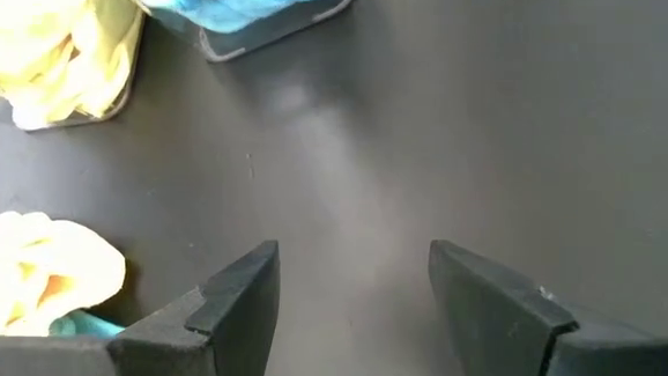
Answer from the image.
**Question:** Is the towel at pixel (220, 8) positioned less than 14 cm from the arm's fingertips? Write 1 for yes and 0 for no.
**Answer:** 0

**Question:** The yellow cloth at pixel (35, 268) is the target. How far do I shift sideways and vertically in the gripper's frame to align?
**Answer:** To center the yellow cloth at pixel (35, 268) on the tool axis, the gripper moves 22.1 cm left and 8.6 cm down.

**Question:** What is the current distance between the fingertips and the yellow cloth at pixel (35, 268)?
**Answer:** Around 27.6 cm to the yellow cloth at pixel (35, 268).

